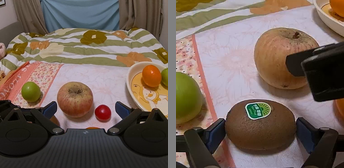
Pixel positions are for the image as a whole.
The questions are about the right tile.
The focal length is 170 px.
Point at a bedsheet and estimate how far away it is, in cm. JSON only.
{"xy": [230, 62], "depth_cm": 23.1}
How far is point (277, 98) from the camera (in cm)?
19.2
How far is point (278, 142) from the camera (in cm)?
13.1
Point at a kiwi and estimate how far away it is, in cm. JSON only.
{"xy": [260, 125], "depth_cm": 12.7}
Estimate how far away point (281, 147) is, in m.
0.156
